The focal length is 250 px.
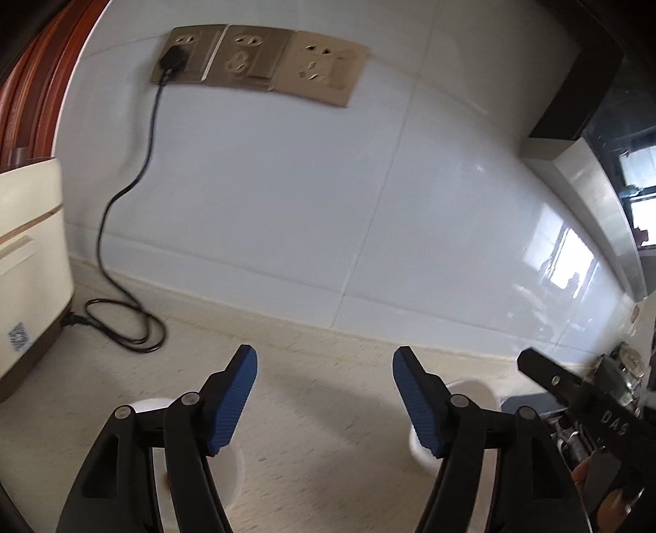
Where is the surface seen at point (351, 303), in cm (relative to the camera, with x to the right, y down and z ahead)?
(3.5, 2.7, 31.9)

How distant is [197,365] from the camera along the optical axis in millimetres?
253

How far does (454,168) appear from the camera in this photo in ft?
0.823

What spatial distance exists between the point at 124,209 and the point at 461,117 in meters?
0.441

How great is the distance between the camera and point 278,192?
25.7 centimetres

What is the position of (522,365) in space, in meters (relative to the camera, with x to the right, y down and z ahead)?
(0.123, 0.052, 0.115)

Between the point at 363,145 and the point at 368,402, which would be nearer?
the point at 363,145

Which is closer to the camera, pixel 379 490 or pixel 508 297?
pixel 379 490

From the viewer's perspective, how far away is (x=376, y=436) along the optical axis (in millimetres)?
240

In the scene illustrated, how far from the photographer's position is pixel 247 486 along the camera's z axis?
0.501 ft

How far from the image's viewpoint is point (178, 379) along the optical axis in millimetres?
225

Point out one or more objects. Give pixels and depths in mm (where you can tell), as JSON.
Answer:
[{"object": "white tiled wall", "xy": [287, 205], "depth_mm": 264}, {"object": "sockets", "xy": [254, 62]}]

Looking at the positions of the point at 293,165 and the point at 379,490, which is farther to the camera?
the point at 293,165

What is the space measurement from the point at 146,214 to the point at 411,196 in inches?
12.70

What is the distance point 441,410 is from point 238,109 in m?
0.298

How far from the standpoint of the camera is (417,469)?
0.671 ft

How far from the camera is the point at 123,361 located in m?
0.207

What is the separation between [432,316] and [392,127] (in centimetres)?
25.5
